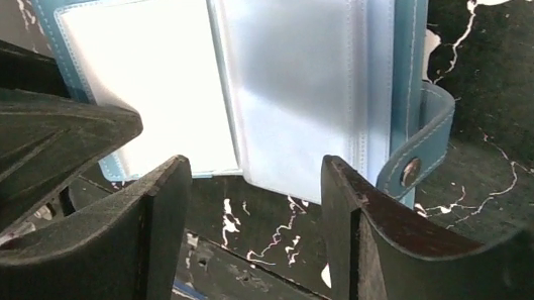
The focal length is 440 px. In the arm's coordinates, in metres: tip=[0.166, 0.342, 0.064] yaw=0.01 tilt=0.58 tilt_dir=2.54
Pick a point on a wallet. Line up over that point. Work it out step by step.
Wallet: pixel (260, 58)
Spot straight below the gripper: (296, 116)
Gap right in the picture ≈ -0.016 m
Gap up in the picture ≈ 0.022 m
Picture right, in the arm's axes = (cos(yaw), sin(yaw)) = (cos(0.01), sin(0.01)) = (1.000, 0.010)
Picture up, in the arm's axes = (-sin(yaw), cos(yaw)) = (-0.010, 1.000)
Move = gap right × picture right + gap up × picture up = -0.016 × (1.000, 0.010) + 0.022 × (-0.010, 1.000) = (-0.016, 0.022) m
New position = tip + move = (0.166, 0.342) + (-0.016, 0.022) = (0.150, 0.364) m
Length of the move = √((-0.016)² + 0.022²) = 0.027 m
Lined up already (within 0.02 m)? 0.027 ≥ 0.02, so no
